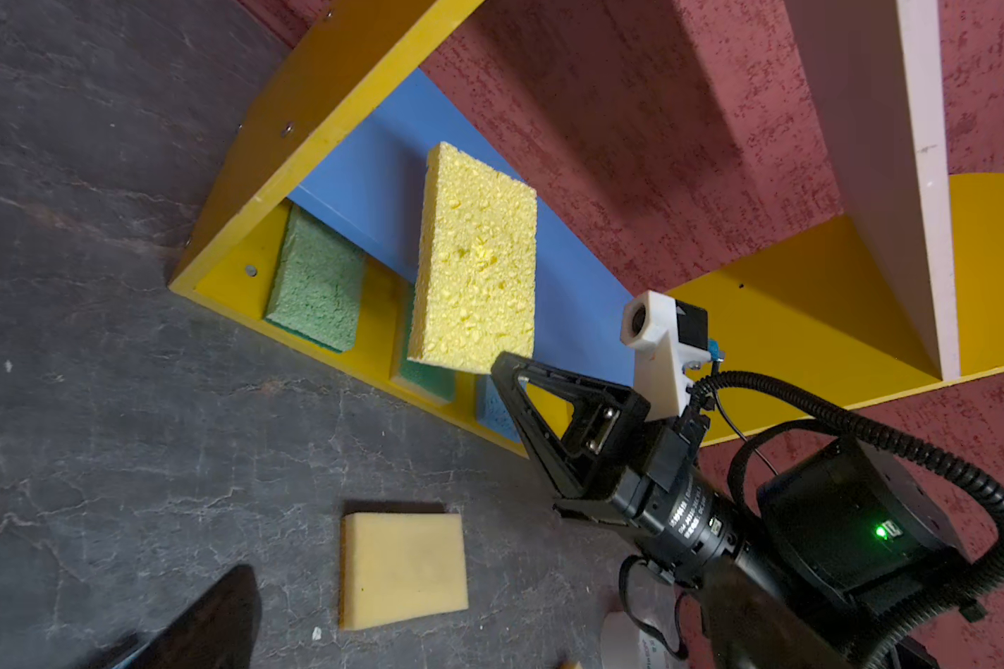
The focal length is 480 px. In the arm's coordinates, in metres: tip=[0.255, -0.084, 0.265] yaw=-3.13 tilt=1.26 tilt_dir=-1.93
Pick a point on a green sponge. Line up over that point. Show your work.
Green sponge: pixel (320, 270)
Where the gripper would land: (73, 649)
Gap right in the image ≈ 0.062 m
Gap up in the image ≈ 0.246 m
Image right, in the arm's axes = (cos(yaw), sin(yaw)) = (cos(-3.13), sin(-3.13)) = (-1.000, -0.012)
Image up, in the arm's axes = (-sin(yaw), cos(yaw)) = (0.012, -1.000)
Move = gap right × image right + gap up × image up = 0.062 × (-1.000, -0.012) + 0.246 × (0.012, -1.000) = (-0.059, -0.247) m
Goal = tip + move = (0.255, -0.084) + (-0.059, -0.247) = (0.196, -0.331) m
Distance to move = √((-0.059)² + (-0.247)²) = 0.254 m
Lined up before the move (within 0.02 m)? 0.254 ≥ 0.02, so no
